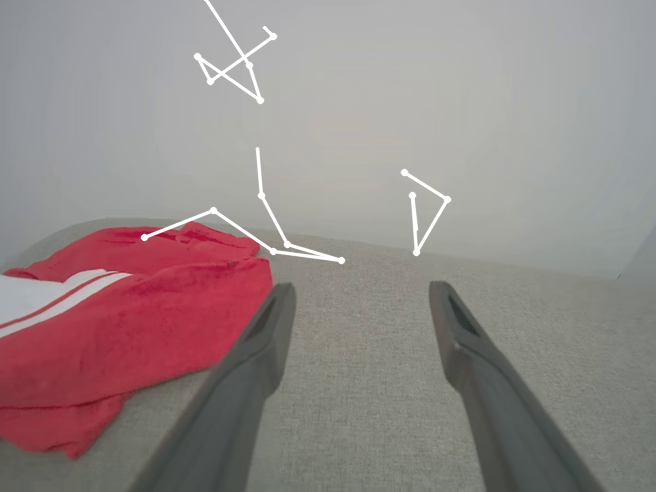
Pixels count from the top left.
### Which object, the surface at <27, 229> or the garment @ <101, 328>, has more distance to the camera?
surface at <27, 229>

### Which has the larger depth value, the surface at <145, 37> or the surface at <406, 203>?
surface at <406, 203>

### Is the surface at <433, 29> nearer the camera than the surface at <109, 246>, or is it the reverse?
surface at <109, 246>

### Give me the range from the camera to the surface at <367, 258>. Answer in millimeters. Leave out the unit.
385

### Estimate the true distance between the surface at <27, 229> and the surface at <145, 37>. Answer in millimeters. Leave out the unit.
439

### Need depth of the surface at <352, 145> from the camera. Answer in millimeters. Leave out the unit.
535

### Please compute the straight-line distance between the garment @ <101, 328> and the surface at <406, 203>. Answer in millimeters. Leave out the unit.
475

